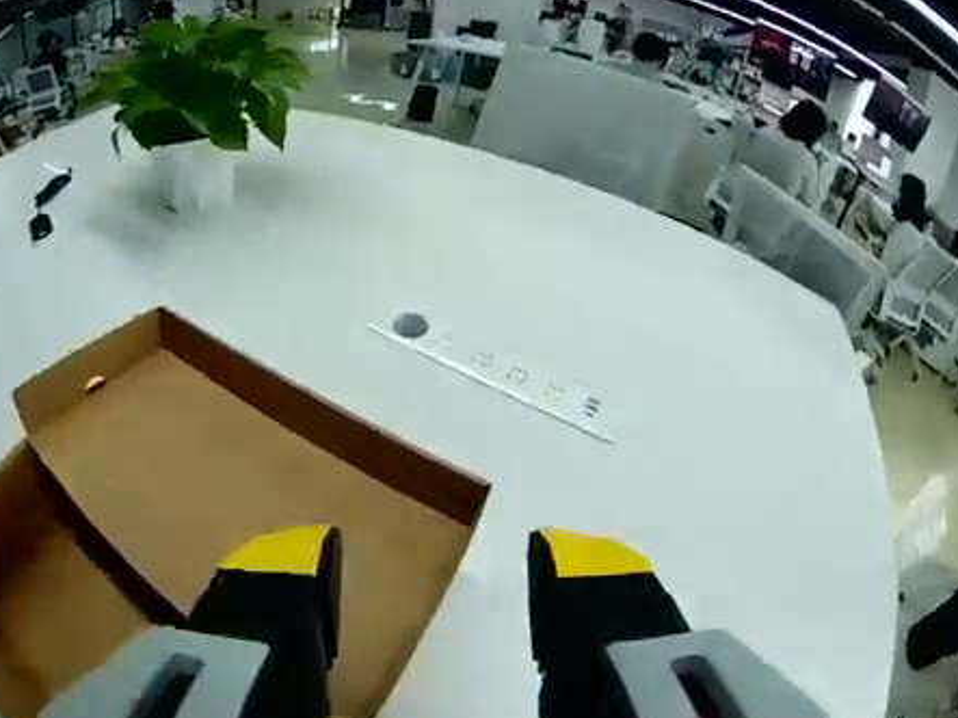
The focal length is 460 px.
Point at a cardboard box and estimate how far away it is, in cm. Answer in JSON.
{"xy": [169, 448], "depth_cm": 26.8}
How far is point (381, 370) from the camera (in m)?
0.45
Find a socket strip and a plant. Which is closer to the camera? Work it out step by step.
Socket strip: at (571, 403), depth ≈ 43.6 cm
Plant: at (197, 78), depth ≈ 51.0 cm
Compare the depths: 43.6 < 51.0
Closer to the camera: socket strip
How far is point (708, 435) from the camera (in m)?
0.41
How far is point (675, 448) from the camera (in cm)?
39.9
